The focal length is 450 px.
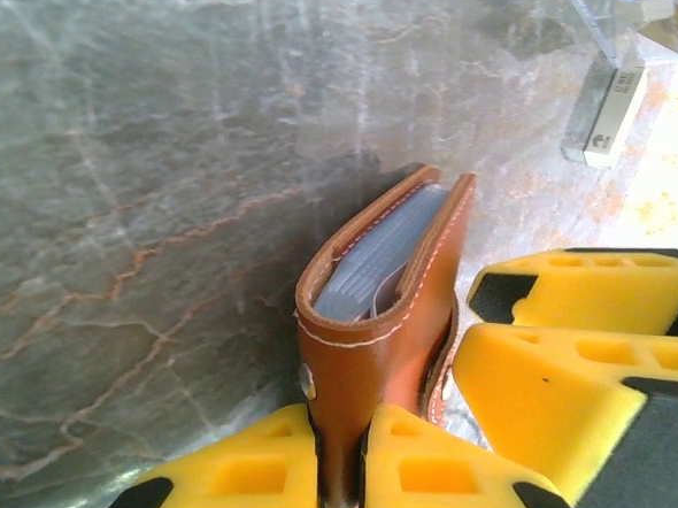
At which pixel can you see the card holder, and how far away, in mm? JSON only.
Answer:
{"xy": [392, 331], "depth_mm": 71}

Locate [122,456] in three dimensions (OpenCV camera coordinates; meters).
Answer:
(-0.038, 0.036, 0.077)

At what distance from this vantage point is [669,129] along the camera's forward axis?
55.9 cm

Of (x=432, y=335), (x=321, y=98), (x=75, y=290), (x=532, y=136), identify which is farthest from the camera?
(x=532, y=136)

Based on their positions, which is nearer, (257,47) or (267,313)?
(257,47)

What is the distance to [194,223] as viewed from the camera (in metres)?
0.074

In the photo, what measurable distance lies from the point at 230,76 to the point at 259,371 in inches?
2.41

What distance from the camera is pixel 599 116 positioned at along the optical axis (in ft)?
0.913

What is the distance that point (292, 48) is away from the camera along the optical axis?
0.078m

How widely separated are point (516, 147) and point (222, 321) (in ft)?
0.479

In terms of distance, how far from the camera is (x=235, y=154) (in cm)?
7.6

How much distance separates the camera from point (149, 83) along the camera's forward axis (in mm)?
61

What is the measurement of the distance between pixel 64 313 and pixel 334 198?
0.058 metres

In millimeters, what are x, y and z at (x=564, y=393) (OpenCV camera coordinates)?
(43, 26, 85)

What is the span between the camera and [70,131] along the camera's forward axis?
55 mm

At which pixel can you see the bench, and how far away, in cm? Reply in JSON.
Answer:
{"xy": [145, 159], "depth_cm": 6.4}

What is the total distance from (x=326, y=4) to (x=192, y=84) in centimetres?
3.2

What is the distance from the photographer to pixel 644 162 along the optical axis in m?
0.576

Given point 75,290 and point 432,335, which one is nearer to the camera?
point 75,290
